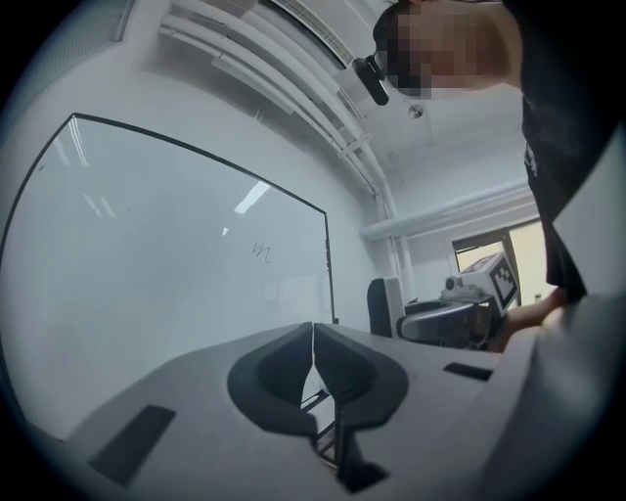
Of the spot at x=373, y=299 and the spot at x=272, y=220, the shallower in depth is the spot at x=373, y=299.
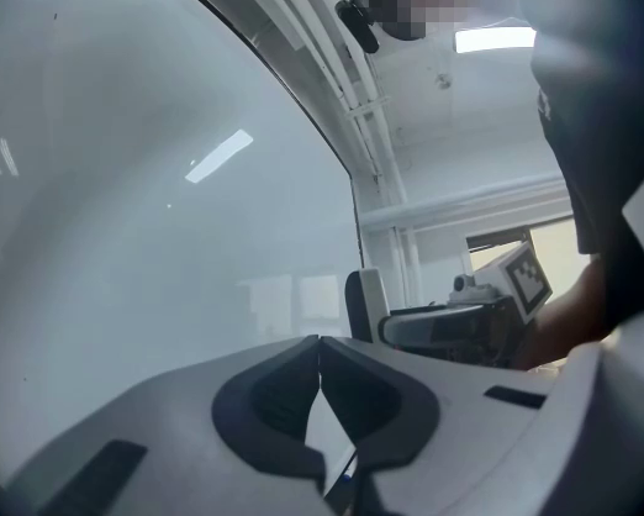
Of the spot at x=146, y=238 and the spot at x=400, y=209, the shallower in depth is the spot at x=146, y=238.
